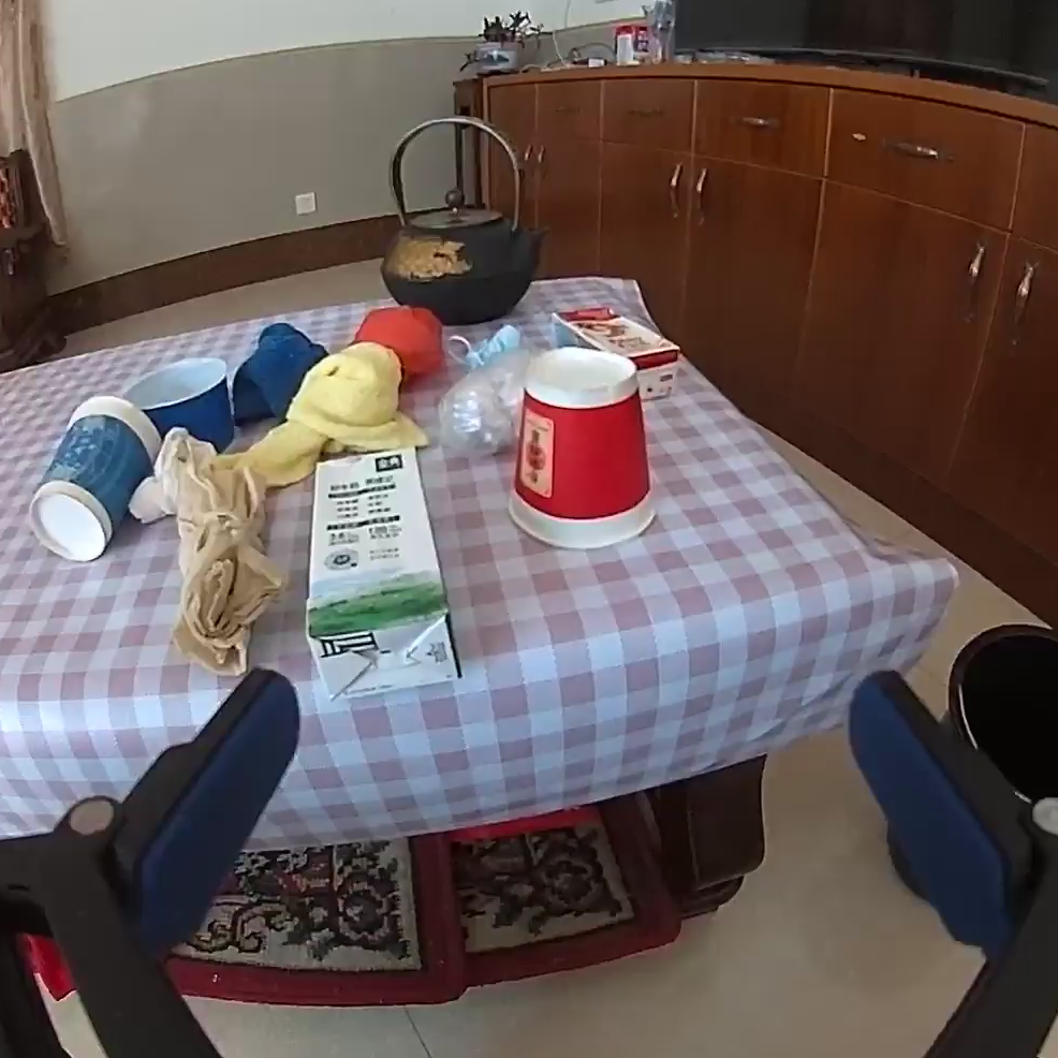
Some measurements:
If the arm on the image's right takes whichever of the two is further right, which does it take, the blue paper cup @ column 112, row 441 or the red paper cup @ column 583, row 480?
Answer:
the red paper cup
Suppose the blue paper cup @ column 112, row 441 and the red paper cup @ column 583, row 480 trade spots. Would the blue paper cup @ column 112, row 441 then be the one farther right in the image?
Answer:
yes
